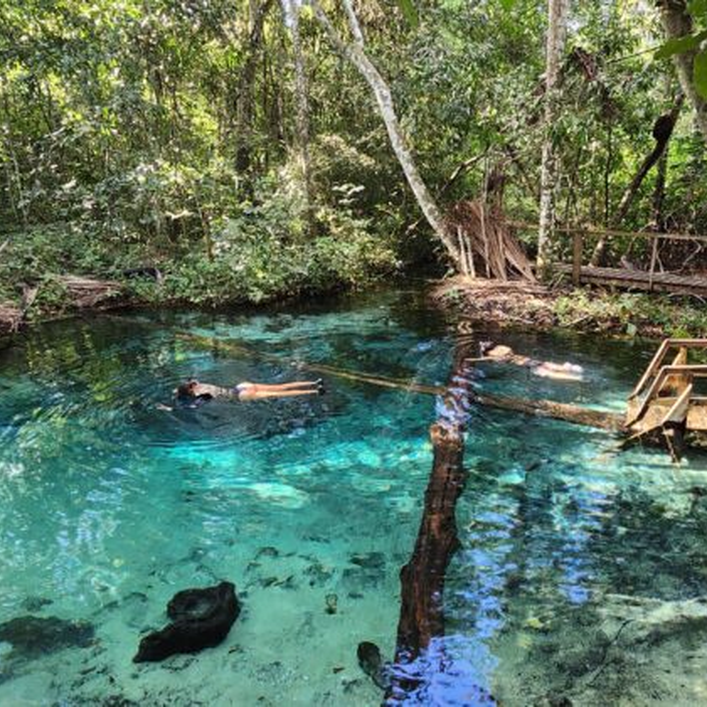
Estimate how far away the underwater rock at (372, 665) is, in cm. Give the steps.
Endpoints: (365, 641), (380, 689)
True size ≈ 32.5 cm
Apparent size = sqrt((380 - 365)^2 + (689 - 641)^2) = 50 px
Focal length ≈ 630 px
Depth = focal length * true size / apparent size = 630 * 32.5 / 50 = 409.5 cm
